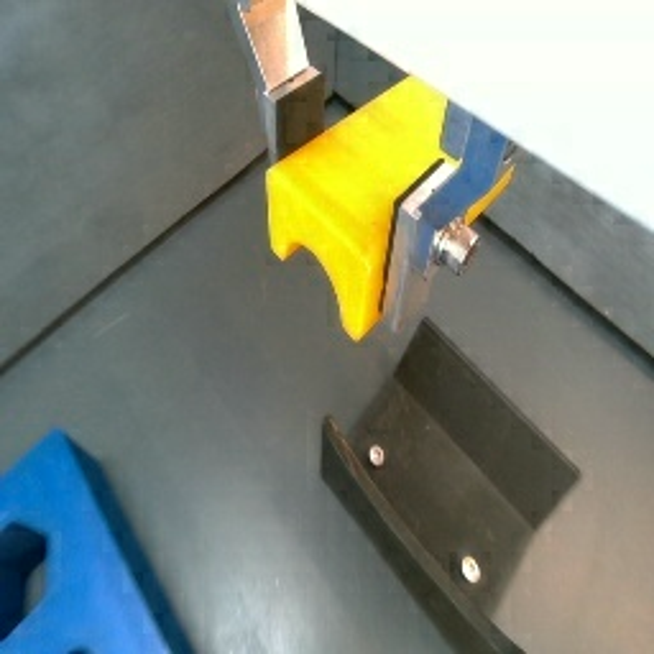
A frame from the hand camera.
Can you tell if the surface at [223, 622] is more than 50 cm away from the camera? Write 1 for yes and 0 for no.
0
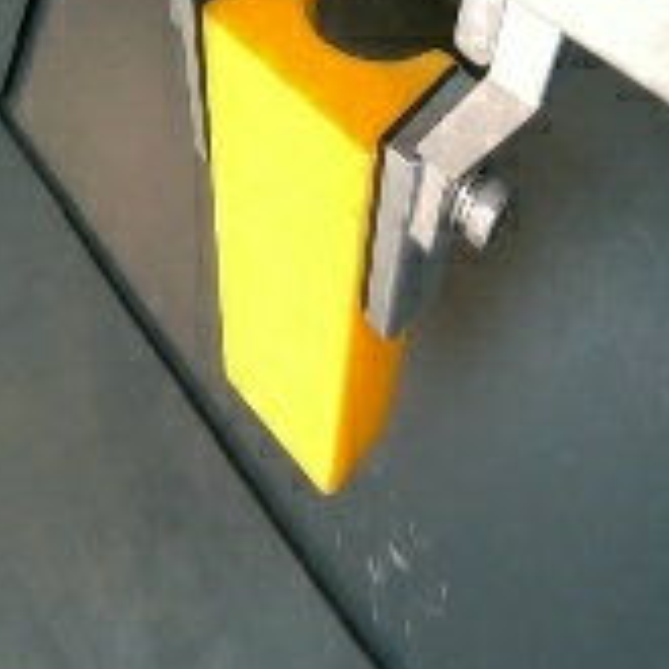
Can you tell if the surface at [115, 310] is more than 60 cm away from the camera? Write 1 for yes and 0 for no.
0
